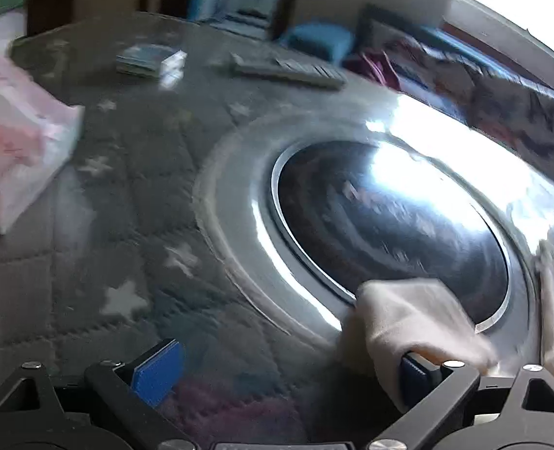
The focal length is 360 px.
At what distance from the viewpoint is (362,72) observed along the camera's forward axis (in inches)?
52.63

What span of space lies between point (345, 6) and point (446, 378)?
6.504 feet

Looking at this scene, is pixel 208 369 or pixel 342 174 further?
pixel 342 174

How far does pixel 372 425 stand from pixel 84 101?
0.356 m

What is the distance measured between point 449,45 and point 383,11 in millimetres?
366

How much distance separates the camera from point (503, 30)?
1834 millimetres

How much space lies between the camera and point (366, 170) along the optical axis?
330 millimetres

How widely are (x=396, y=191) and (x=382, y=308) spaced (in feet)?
0.565

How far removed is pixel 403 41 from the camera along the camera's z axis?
58.50 inches

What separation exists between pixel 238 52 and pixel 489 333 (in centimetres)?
47.3

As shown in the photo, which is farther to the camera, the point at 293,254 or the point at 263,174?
the point at 263,174

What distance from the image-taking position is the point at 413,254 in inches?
10.31

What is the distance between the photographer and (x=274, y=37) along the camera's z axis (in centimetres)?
190.7

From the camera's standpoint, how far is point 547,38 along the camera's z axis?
70.51 inches

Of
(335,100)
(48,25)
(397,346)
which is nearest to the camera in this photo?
(397,346)

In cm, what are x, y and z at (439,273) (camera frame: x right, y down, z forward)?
(12.4, 3.5, 25.4)

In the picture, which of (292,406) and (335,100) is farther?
(335,100)

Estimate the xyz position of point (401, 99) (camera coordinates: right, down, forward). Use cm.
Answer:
(19.6, -20.3, 52.7)

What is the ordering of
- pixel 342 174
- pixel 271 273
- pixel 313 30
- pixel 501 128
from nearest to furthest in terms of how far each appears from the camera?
pixel 271 273, pixel 342 174, pixel 313 30, pixel 501 128

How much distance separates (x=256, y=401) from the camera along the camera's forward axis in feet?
0.498

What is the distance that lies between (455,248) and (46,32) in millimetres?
661

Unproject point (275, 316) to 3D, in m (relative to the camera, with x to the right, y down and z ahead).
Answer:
(-0.001, 0.049, 0.190)

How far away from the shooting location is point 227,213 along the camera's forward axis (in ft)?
0.784
